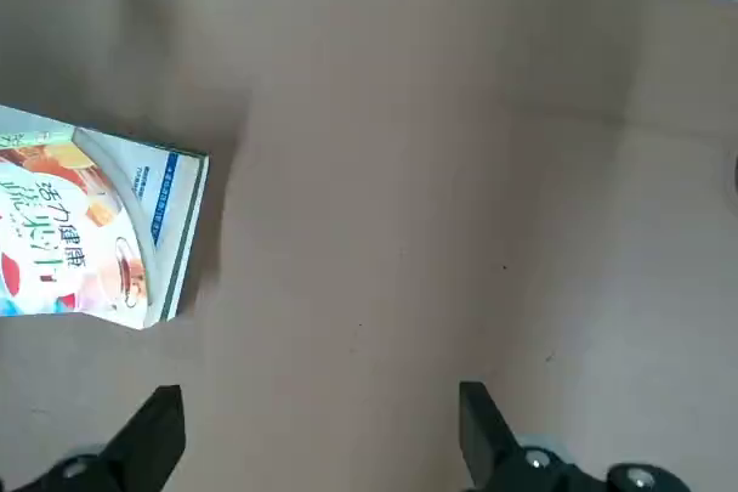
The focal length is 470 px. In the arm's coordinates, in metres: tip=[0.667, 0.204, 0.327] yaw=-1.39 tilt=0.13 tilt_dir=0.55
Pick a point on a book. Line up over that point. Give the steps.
Book: at (80, 216)
Spot straight below the gripper: (359, 278)
Error right in the image ≈ -0.253 m
Error up in the image ≈ 0.063 m
Image right, in the arm's axes = (cos(yaw), sin(yaw)) = (cos(-1.39), sin(-1.39)) = (0.180, -0.984)
Image up, in the arm's axes = (-sin(yaw), cos(yaw)) = (0.984, 0.180)
Move = error right × image right + error up × image up = -0.253 × (0.180, -0.984) + 0.063 × (0.984, 0.180) = (0.016, 0.260) m
Goal = tip + move = (0.667, 0.204) + (0.016, 0.260) = (0.683, 0.464) m
Distance to move = √(0.016² + 0.260²) = 0.260 m
Lined up before the move (within 0.02 m)? 0.260 ≥ 0.02, so no
